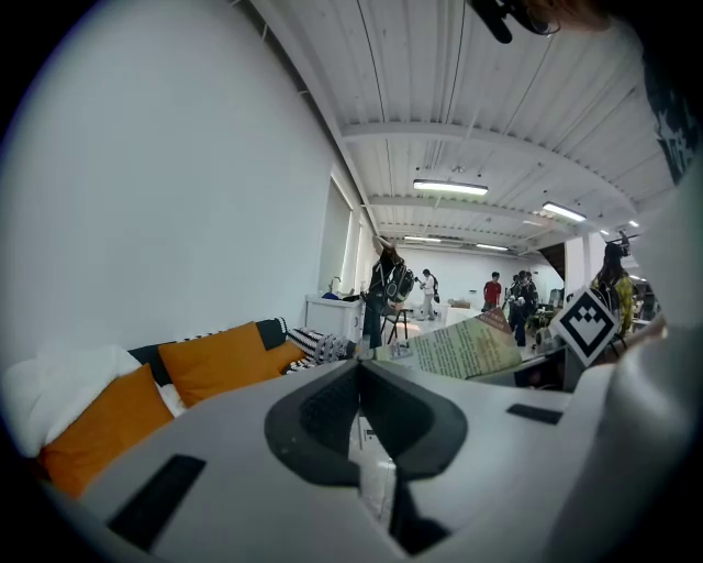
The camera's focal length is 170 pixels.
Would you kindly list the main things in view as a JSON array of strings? ["gripper jaws", "cushions", "white fabric", "black-and-white patterned fabric", "printed sheet or box", "black-and-white marker", "people", "backpack", "white cabinet", "ceiling lights", "white wall"]
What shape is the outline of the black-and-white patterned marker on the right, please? It is a square turned on its corner, so it looks like a diamond.
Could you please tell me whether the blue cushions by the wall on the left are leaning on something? The plain cushions by the wall on the left are actually orange, not blue, and they appear to be propped up against something dark.
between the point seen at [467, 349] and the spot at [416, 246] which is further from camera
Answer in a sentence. The spot at [416, 246] is the more distant one.
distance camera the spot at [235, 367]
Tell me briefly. Estimated at 0.62 m.
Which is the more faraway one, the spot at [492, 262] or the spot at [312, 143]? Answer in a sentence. The spot at [492, 262], it's more distant.
